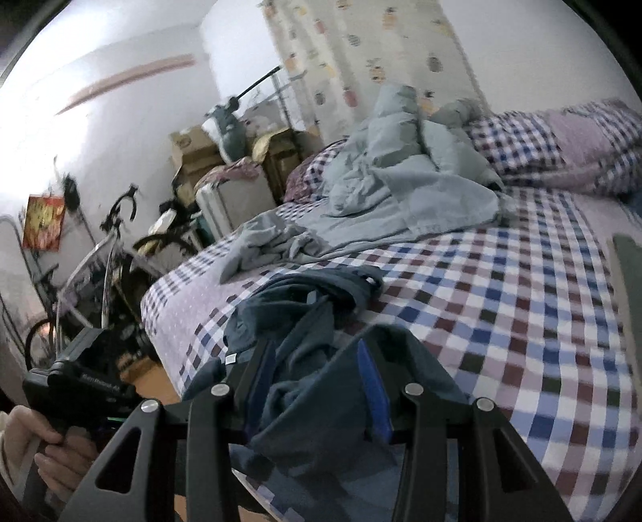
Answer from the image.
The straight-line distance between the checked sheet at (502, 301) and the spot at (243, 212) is 144.0 centimeters.
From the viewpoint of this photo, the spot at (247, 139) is 159.4 centimeters away.
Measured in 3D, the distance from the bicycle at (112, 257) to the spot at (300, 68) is 176.6 centimeters.
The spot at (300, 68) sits 126.0 centimeters from the camera.
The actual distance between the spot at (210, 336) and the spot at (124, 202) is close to 181.2 centimeters.
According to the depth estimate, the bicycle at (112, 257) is 113.9 centimeters from the camera.
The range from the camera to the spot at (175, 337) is 49.6 centimeters.
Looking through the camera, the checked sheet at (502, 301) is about 27.2 centimeters away.
